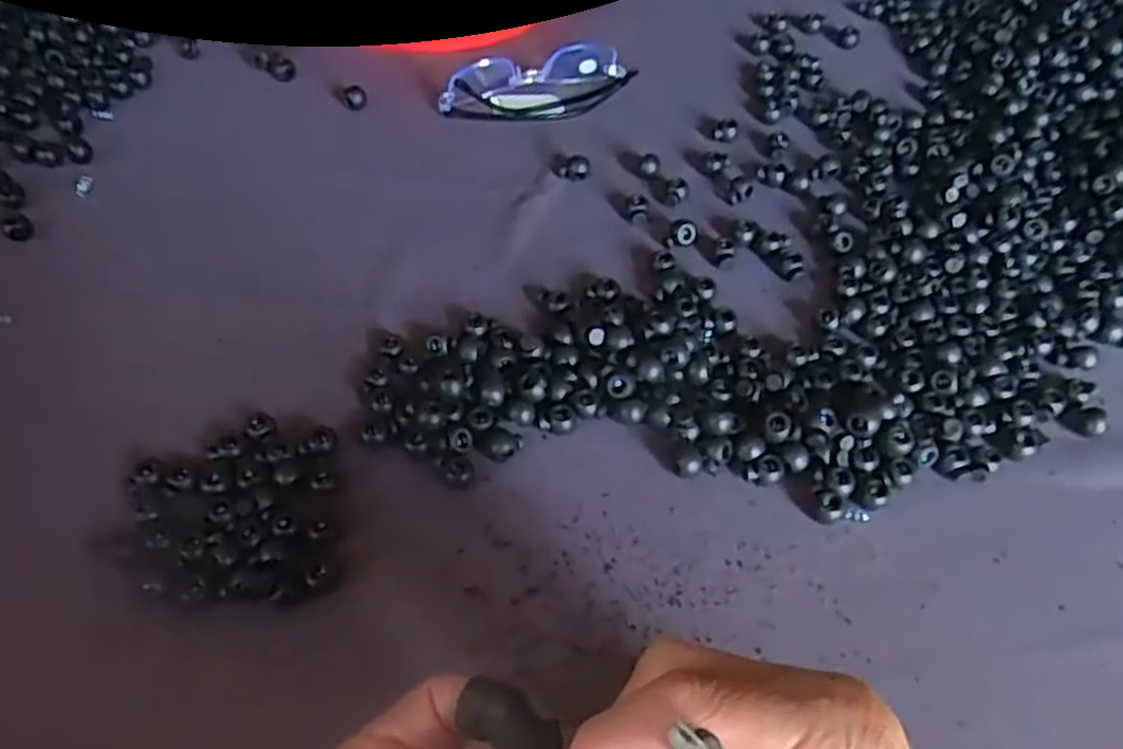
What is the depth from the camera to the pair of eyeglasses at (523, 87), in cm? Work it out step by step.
Opposite edges: (437, 102), (636, 71)
Physical size across the line of sight ≈ 13.5 cm
Size in pixels = √((636 - 437)² + (102 - 71)²) = 201 px
Focal length ≈ 810 px
Distance from the camera = focal length · physical size / size in pixels = 810 · 13.5 / 201 = 54.4 cm
